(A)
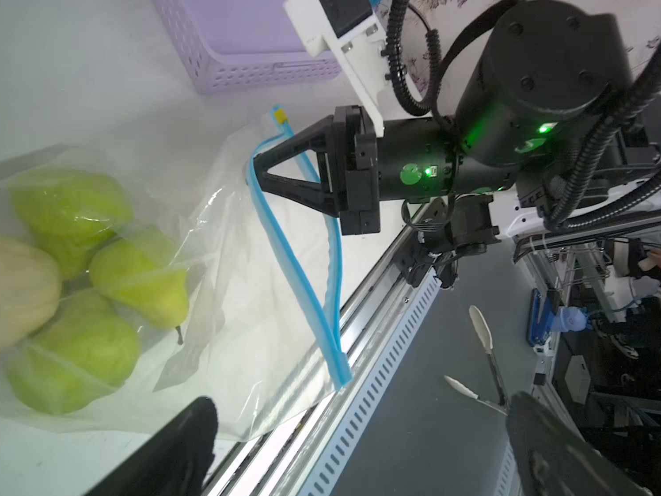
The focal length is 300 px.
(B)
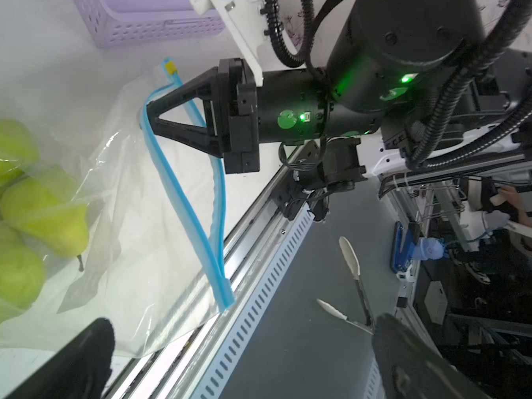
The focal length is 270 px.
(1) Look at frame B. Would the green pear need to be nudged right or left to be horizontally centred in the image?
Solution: Right
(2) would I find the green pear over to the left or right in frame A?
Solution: Left
